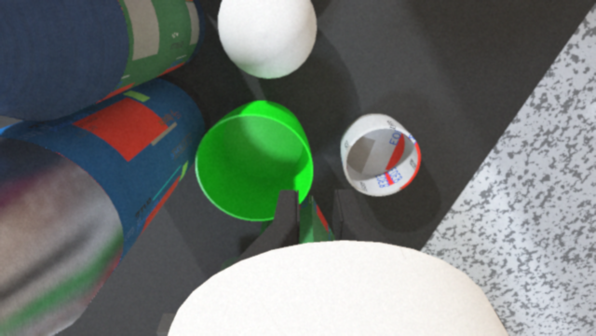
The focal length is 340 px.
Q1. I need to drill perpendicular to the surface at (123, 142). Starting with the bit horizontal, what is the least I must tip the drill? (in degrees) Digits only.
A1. 0

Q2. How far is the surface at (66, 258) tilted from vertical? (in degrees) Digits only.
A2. 26

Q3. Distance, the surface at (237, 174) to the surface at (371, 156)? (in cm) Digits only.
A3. 10.2

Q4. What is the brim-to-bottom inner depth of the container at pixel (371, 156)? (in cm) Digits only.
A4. 2.8

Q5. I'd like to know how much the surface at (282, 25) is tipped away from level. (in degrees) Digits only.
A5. 23

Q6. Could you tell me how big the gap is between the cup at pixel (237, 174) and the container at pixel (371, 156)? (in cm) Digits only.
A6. 2.2

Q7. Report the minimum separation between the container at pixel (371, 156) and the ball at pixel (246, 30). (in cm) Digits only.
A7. 5.7

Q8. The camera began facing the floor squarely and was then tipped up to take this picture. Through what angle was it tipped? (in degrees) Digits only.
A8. 25

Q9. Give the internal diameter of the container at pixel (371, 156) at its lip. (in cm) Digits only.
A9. 4.7

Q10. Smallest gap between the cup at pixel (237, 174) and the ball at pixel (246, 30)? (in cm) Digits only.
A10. 1.7

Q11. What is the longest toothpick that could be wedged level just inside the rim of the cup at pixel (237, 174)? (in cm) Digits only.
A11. 6.9

